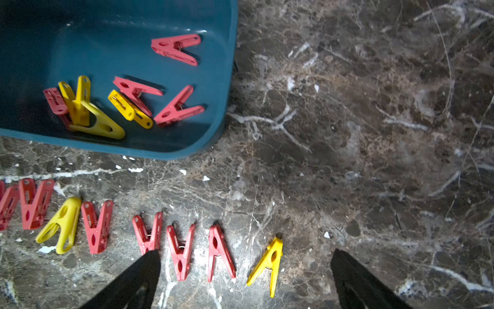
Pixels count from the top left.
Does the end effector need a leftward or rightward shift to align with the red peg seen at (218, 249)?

left

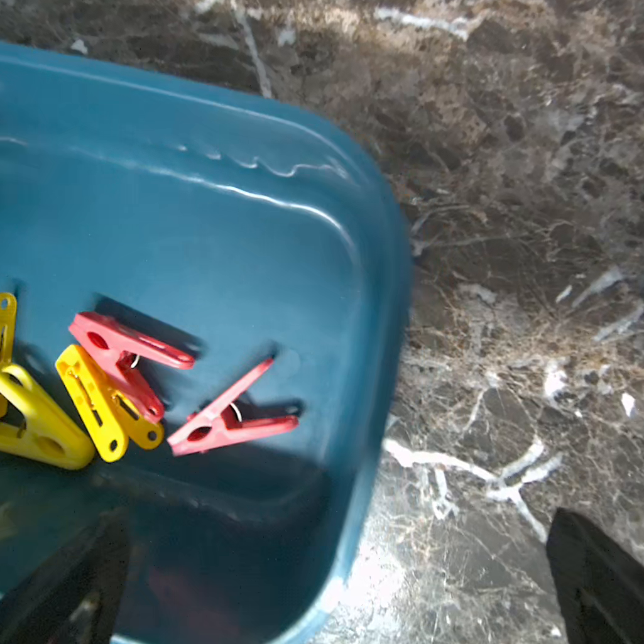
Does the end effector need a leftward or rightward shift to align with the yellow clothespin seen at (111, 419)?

left

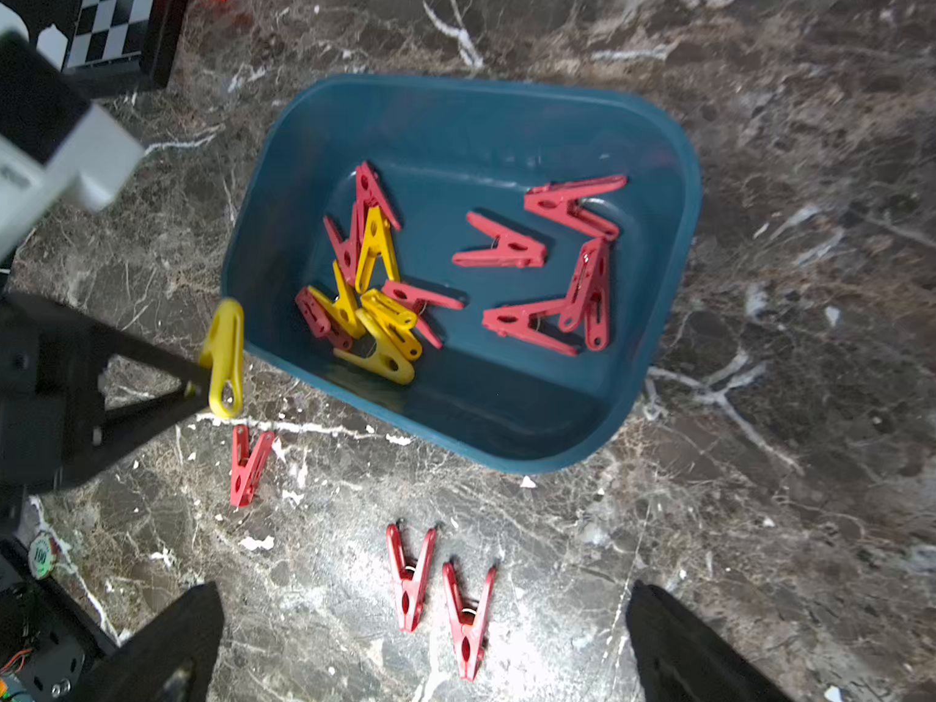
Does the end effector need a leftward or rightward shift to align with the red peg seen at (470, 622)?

right

